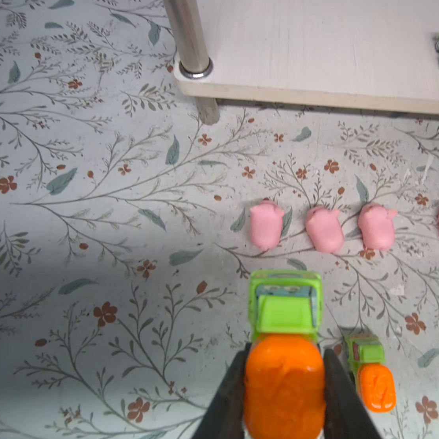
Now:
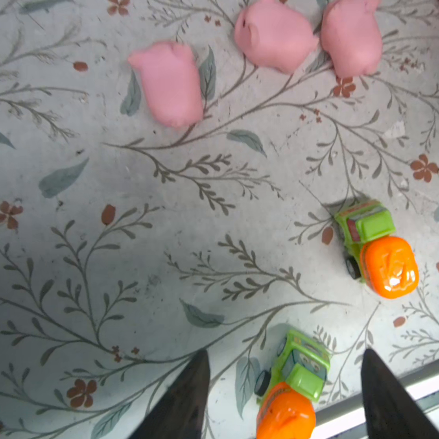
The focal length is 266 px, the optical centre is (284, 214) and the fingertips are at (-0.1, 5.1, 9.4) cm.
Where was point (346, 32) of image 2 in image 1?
[373, 225]
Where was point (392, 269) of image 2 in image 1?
[377, 388]
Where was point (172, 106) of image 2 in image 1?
[263, 238]
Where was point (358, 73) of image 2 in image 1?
[377, 248]
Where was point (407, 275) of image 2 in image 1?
[387, 397]
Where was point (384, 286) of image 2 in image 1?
[370, 400]
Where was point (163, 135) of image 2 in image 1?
[249, 248]
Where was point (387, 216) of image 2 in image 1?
[380, 349]
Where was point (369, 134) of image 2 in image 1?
[379, 287]
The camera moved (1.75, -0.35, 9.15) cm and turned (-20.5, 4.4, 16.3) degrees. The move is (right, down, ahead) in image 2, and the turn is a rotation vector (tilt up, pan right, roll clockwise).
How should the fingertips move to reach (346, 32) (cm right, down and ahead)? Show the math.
Same point in image 1: (373, 225)
Lens distortion: small, but non-square pixels can throw off triangulation
Depth by eye ≈ 15.1 cm
Right of the camera ≈ 3.5 cm
Down from the camera ≈ -9.7 cm
Offset = (right, down, depth) - fingertips = (3.5, -9.7, 15.1) - (-0.1, 5.1, 9.4) = (3.6, -14.8, 5.7) cm
If I closed now, would that point be between the fingertips? no
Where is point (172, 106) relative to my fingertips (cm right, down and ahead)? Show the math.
Same point in image 1: (263, 238)
Lens distortion: small
With the camera's turn undone = (263, 238) rotated by (20.5, -4.4, -16.3) degrees = (235, 150)
Disparity in x = 235 - 172 = 63 px
Pixels from centre = 235 - 284 = -49 px
Depth = (focal length * move right - pixels from centre * move ahead) / disparity = (266 * 1.75 - (-49) * 9.15) / 63 = (465.5 - (-448.35)) / 63 = 913.85 / 63 = 14.5 cm
Right of the camera ≈ -6.1 cm
Down from the camera ≈ -5.5 cm
Offset = (right, down, depth) - fingertips = (-6.1, -5.5, 14.5) - (-0.1, 5.1, 9.4) = (-6.0, -10.6, 5.1) cm
If I closed now, would that point be between the fingertips? no
